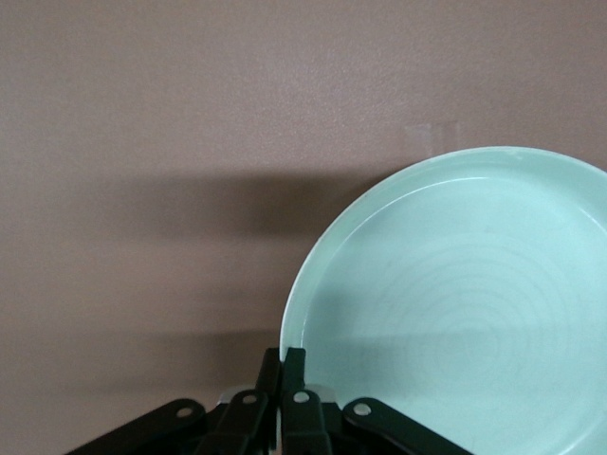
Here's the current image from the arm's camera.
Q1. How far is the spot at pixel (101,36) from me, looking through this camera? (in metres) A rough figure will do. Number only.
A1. 0.15

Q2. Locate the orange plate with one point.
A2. Not in view

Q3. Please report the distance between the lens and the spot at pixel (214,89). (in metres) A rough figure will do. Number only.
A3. 0.16

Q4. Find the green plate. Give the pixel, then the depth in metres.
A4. (465,302), 0.16 metres

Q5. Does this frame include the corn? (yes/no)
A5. No

